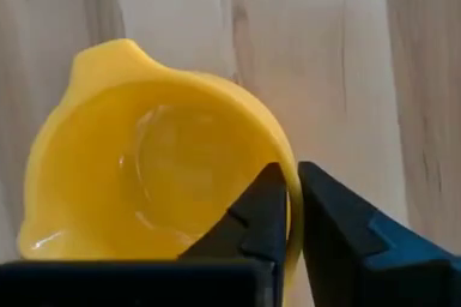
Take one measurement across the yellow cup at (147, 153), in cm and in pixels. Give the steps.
Real span ≈ 6.6 cm
Edge pixels: (32, 145), (295, 165)
Span in pixels = √((295 − 32)² + (165 − 145)²) = 264 px
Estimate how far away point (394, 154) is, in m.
0.130
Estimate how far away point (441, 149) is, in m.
0.127
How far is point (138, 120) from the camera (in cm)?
12.3
